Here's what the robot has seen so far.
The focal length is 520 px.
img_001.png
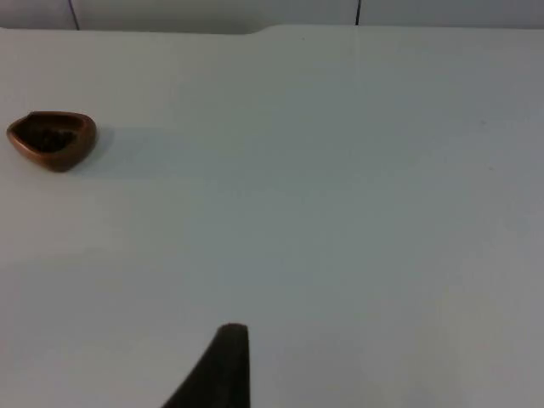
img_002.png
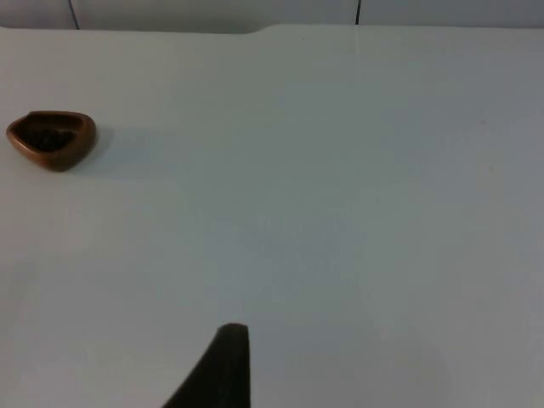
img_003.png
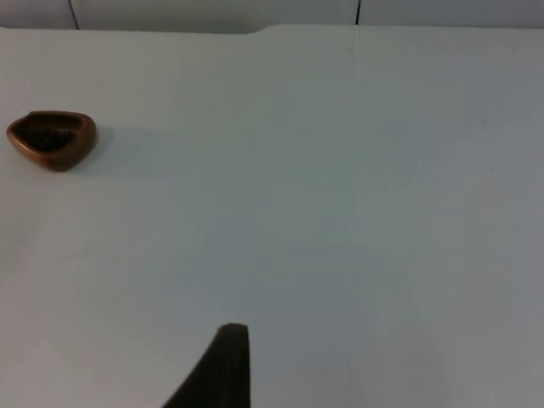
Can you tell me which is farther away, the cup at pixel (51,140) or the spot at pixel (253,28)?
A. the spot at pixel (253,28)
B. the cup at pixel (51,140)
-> A.
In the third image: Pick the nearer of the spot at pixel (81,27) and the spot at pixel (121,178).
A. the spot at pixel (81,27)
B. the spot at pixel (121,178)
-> B.
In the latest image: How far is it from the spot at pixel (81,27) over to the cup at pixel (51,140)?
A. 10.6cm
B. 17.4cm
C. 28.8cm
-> C.
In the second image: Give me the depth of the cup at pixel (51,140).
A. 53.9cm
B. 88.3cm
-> A.
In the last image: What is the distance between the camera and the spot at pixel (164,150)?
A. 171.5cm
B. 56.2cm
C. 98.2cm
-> B.
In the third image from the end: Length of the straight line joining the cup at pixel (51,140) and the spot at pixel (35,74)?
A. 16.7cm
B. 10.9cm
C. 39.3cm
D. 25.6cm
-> A.
